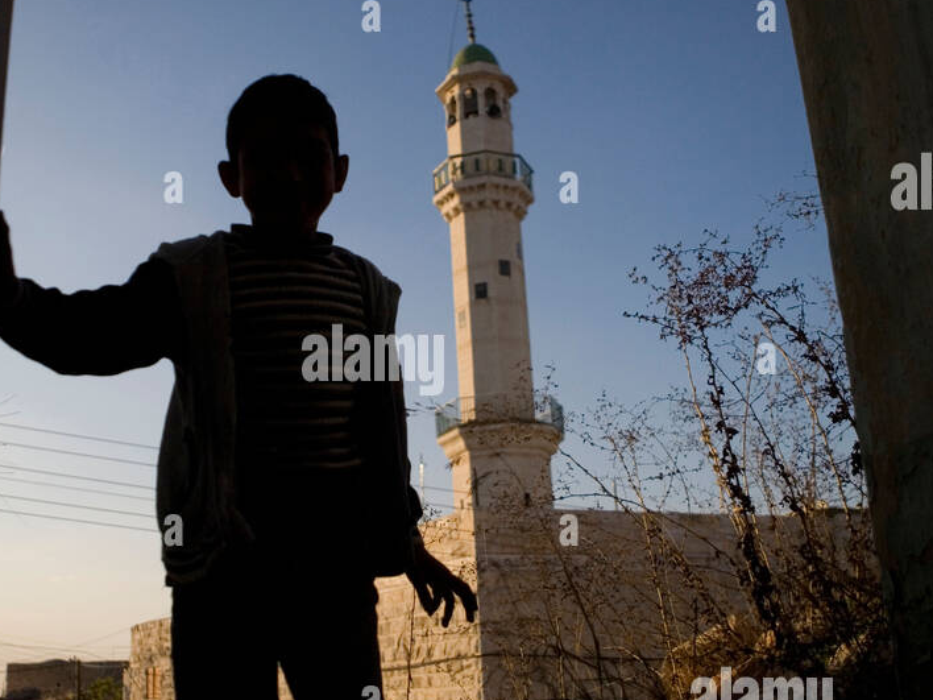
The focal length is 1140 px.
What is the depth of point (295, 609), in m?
1.584
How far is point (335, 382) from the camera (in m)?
1.673
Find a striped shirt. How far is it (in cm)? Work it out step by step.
Location: (276, 385)
Edge pixels: (286, 253), (301, 510)
Span in the image = √((301 - 286)² + (510 - 253)²) = 257 px
Real span ≈ 37.0 cm
Distance = focal length · real span / span in the image = 1140 · 37.0 / 257 = 164.1 cm
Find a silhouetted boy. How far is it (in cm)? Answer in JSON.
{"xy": [270, 543], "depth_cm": 158.5}
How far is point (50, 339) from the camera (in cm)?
149.7
